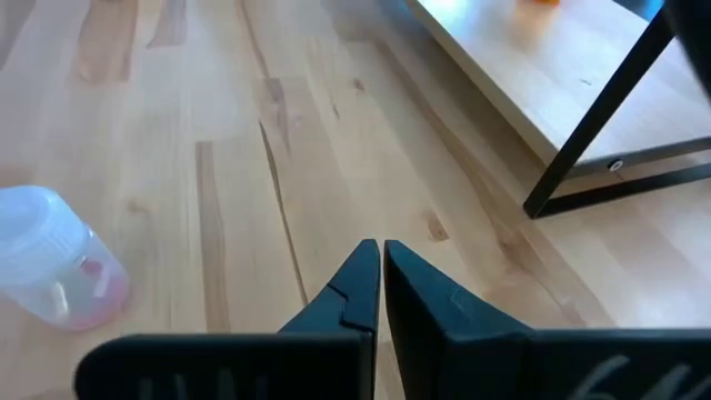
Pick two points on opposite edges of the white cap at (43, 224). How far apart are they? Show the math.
Actual span ≈ 3.2 cm
Edges: (43, 188), (43, 280)
Span in the image = 280 − 188 = 92 px
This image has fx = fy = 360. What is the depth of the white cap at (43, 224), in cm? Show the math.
Depth = focal length × actual span ÷ span in the image = 360 × 3.2 ÷ 92 = 12.5 cm
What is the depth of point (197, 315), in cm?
16.5
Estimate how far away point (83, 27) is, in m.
0.32
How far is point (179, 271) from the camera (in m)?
0.18
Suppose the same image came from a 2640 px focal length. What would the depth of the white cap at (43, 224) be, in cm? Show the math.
Depth = focal length × actual span ÷ span in the image = 2640 × 3.2 ÷ 92 = 91.8 cm
